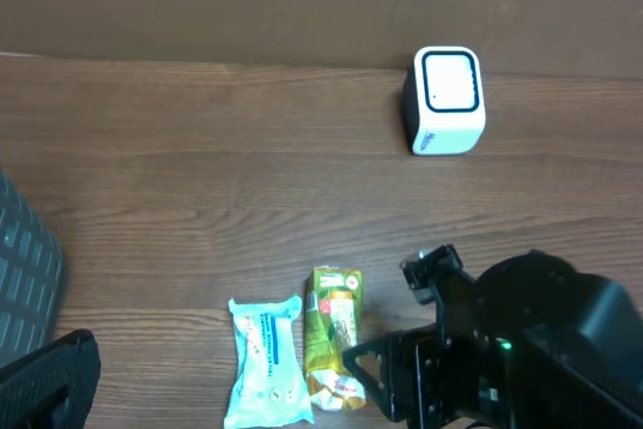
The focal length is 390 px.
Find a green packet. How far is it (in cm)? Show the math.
Location: (335, 284)
Edge pixels: (305, 339), (357, 338)
Size in the image = sqrt((357 - 305)**2 + (339 - 338)**2) = 52 px
Actual size ~ 5.2 cm
Depth = focal length * actual size / size in the image = 390 * 5.2 / 52 = 39.0 cm
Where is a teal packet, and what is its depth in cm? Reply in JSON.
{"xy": [268, 404], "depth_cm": 36.6}
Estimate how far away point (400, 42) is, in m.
0.570
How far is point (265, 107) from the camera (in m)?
0.554
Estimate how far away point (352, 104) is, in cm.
56.6
